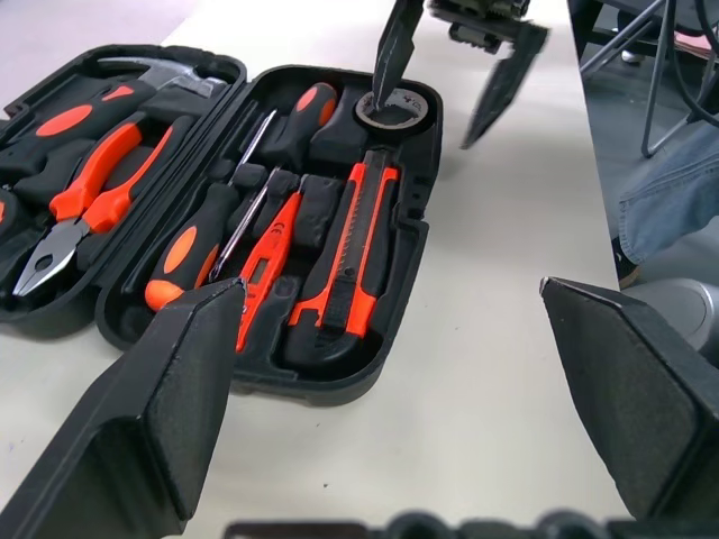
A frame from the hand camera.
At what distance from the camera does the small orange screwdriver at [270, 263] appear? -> 22.9 centimeters
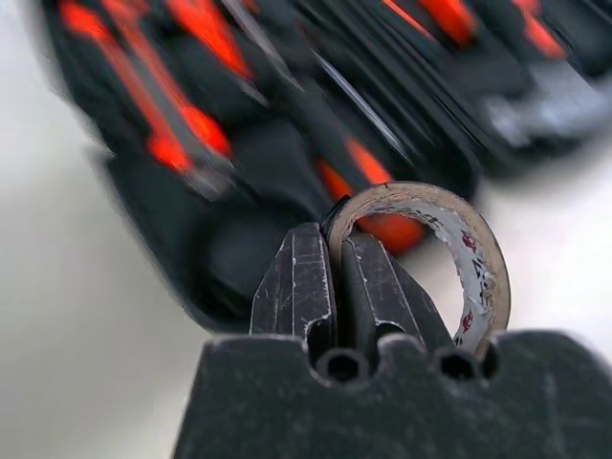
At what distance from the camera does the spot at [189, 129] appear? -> 17.3 centimeters
